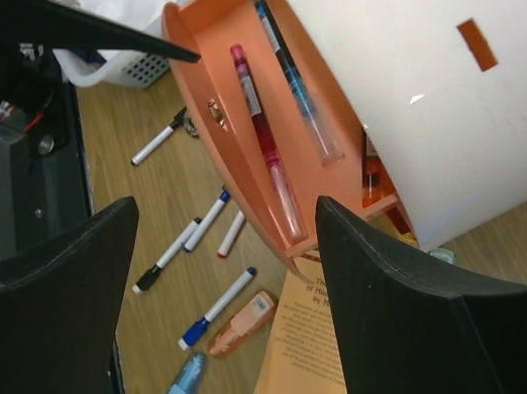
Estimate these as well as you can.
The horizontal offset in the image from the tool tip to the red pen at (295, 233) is 36 millimeters right.
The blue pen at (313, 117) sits 112 millimeters from the gripper's fingertips.
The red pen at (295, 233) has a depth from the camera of 220 millimeters.
